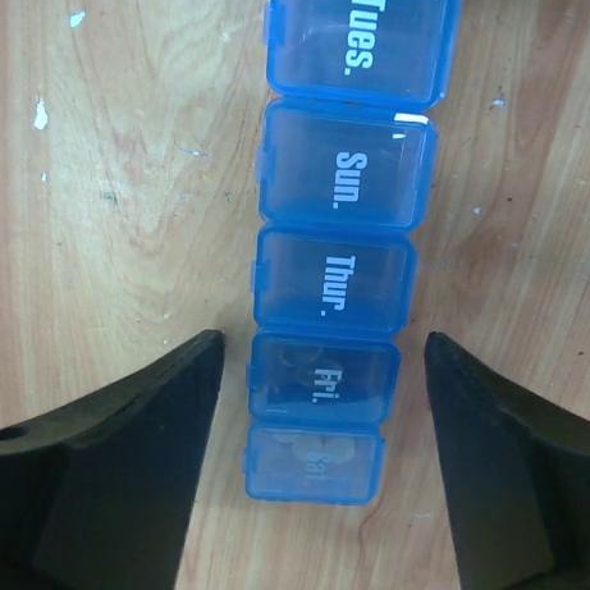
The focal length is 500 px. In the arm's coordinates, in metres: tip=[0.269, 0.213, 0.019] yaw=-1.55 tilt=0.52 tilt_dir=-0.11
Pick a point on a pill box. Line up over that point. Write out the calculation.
Pill box: at (350, 39)
Where the gripper would land: (322, 345)
Gap right in the image ≈ 0.007 m
Gap up in the image ≈ 0.082 m
Image right, in the arm's axes = (cos(yaw), sin(yaw)) = (cos(-1.55), sin(-1.55)) = (0.021, -1.000)
Image up, in the arm's axes = (-sin(yaw), cos(yaw)) = (1.000, 0.021)
Move = gap right · image right + gap up · image up = 0.007 · (0.021, -1.000) + 0.082 · (1.000, 0.021) = (0.082, -0.005) m
Target = tip + move = (0.269, 0.213) + (0.082, -0.005) = (0.351, 0.208) m
Length of the move = √(0.082² + (-0.005)²) = 0.082 m
Lined up to begin with (within 0.02 m)? 0.082 ≥ 0.02, so no
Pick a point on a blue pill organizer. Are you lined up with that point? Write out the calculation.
Blue pill organizer: at (295, 465)
Where the gripper would land: (322, 345)
Gap right in the image ≈ -0.009 m
Gap up in the image ≈ -0.027 m
Image right, in the arm's axes = (cos(yaw), sin(yaw)) = (cos(-1.55), sin(-1.55)) = (0.021, -1.000)
Image up, in the arm's axes = (-sin(yaw), cos(yaw)) = (1.000, 0.021)
Move = gap right · image right + gap up · image up = -0.009 · (0.021, -1.000) + (-0.027) · (1.000, 0.021) = (-0.027, 0.008) m
Target = tip + move = (0.269, 0.213) + (-0.027, 0.008) = (0.242, 0.221) m
Length of the move = √((-0.027)² + 0.008²) = 0.028 m
Lined up (within 0.02 m)? 0.028 ≥ 0.02, so no
